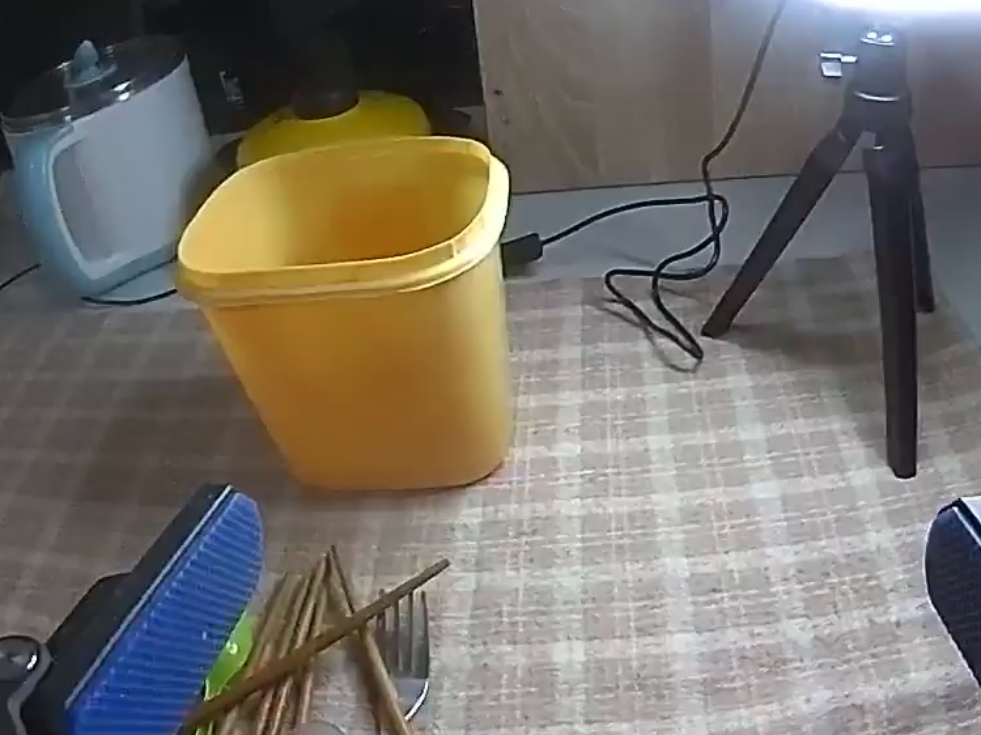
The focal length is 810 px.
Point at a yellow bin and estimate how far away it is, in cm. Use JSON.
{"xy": [344, 271], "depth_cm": 30.0}
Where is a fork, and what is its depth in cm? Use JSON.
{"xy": [402, 631], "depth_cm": 31.4}
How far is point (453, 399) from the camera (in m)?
0.349
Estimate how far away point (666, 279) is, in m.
0.521
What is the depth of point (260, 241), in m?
0.382
